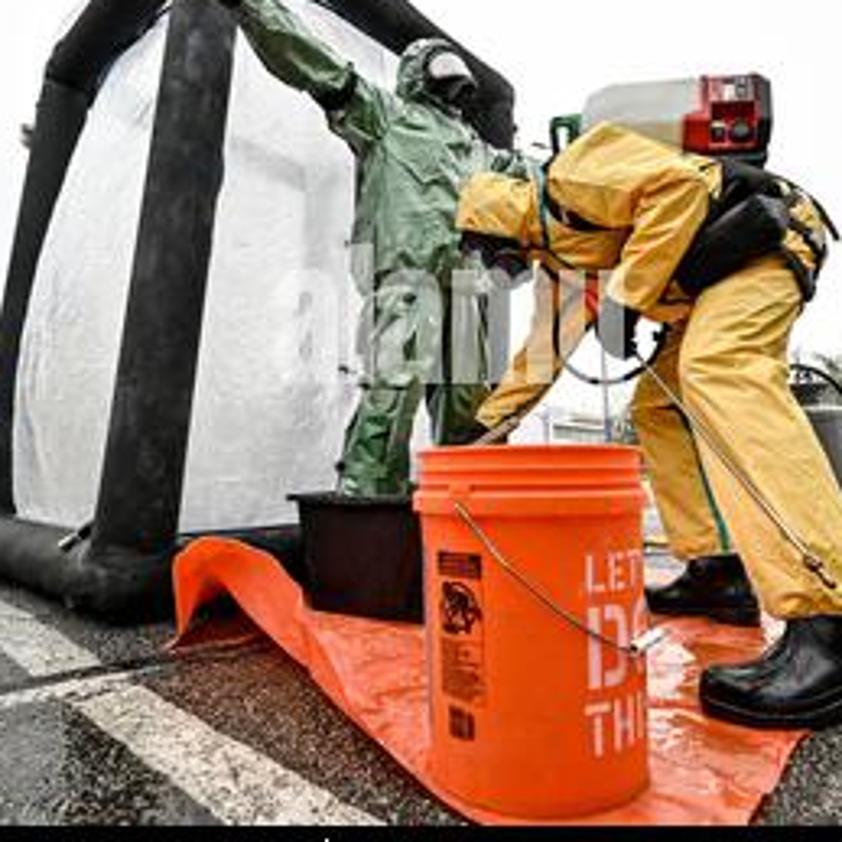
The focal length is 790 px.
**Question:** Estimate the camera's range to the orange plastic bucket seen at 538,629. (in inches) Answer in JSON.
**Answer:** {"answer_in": 33.8}

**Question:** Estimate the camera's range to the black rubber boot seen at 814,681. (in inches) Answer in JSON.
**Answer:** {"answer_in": 41.6}

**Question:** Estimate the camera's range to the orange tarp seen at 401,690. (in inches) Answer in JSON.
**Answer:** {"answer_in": 45.1}

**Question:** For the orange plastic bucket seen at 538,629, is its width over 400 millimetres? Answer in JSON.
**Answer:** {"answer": false}

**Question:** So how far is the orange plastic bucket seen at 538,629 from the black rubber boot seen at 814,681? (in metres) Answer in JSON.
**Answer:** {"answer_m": 0.457}

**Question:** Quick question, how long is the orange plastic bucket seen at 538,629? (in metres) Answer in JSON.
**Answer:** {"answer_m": 0.405}

